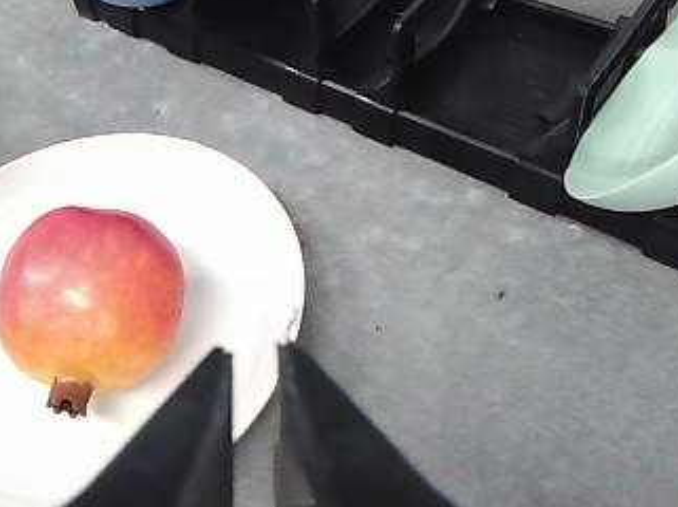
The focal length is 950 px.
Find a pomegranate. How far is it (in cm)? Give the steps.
Position in the image: (91, 277)
Opposite edges: (12, 361), (166, 238)
Span in pixels = sqrt((166 - 12)^2 + (361 - 238)^2) = 197 px
True span: about 7.8 cm
Distance = focal length * true span / span in pixels = 950 * 7.8 / 197 = 37.6 cm
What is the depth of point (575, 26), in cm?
50.3
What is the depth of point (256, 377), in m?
0.40
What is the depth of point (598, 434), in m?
0.37
